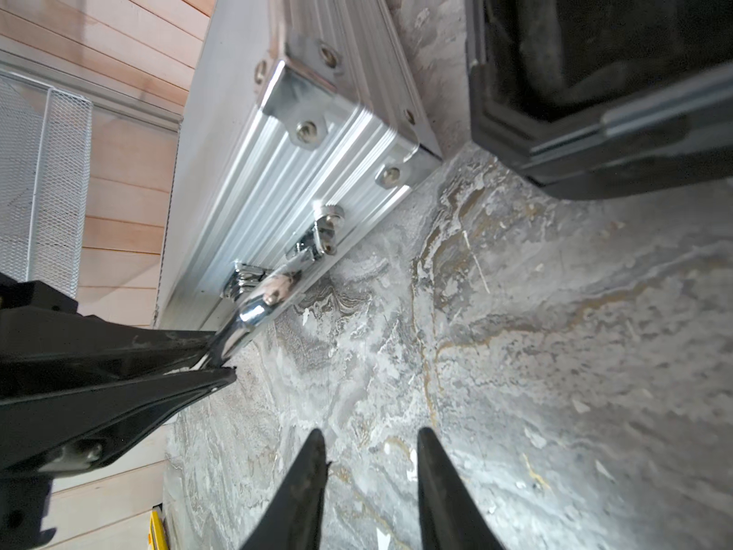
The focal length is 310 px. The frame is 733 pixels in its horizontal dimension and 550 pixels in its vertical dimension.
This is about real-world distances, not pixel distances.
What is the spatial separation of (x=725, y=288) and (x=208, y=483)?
47.1cm

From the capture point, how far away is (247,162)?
0.11m

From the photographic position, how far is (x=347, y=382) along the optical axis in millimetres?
187

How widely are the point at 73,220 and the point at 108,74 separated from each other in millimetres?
245

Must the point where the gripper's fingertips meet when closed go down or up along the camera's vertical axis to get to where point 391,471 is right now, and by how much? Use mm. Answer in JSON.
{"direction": "down", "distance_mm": 44}

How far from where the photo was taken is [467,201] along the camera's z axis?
13.3 cm

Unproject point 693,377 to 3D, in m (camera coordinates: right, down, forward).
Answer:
(0.087, 0.025, 0.080)

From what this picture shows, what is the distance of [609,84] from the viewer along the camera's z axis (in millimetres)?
64

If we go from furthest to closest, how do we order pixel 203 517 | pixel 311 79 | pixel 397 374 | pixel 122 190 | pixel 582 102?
pixel 122 190, pixel 203 517, pixel 397 374, pixel 311 79, pixel 582 102

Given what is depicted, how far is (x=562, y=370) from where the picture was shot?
0.10m

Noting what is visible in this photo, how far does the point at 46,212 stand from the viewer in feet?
1.65

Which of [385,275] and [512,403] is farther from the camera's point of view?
[385,275]

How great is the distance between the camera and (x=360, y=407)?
0.584ft

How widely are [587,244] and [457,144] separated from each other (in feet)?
0.22

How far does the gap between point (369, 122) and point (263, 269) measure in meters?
0.09

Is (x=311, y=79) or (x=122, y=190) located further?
(x=122, y=190)

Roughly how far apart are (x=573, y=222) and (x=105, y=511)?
81.6 cm

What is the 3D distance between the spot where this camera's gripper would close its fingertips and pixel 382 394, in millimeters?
71

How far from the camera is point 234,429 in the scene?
319 millimetres

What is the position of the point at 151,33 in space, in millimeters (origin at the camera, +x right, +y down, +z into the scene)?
(-333, -351, 480)

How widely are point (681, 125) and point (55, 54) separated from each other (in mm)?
774

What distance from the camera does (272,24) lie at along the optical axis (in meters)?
0.10

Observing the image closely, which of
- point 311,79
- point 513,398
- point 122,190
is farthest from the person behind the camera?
point 122,190

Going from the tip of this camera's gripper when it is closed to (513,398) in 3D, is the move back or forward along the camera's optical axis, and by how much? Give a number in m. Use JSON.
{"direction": "forward", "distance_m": 0.019}

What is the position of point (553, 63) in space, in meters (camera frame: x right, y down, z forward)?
(0.047, -0.050, 0.076)

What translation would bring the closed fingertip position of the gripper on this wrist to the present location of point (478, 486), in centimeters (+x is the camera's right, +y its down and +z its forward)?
(4.2, 2.9, 2.7)

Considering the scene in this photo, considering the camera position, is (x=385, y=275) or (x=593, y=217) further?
(x=385, y=275)
